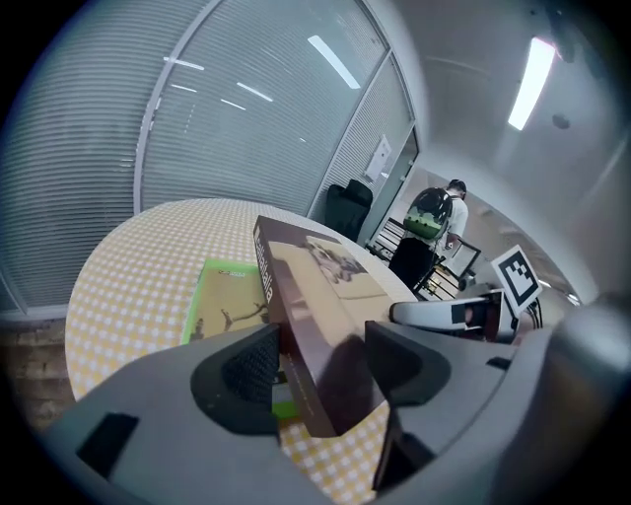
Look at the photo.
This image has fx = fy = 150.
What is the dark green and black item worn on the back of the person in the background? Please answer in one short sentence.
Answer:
It is a backpack.
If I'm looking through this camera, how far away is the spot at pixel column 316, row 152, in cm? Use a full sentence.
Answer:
The camera is separated from the spot at pixel column 316, row 152 by 89.6cm.
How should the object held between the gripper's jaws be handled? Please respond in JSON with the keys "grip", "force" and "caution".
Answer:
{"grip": "hold it across its thickness with both jaws", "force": "gentle but firm", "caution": "avoid denting or creasing its edges and cover"}
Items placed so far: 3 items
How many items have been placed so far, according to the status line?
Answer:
3 items have been placed.
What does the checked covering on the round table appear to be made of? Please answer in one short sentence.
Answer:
It appears to be made of fabric or a similar flexible sheet material.
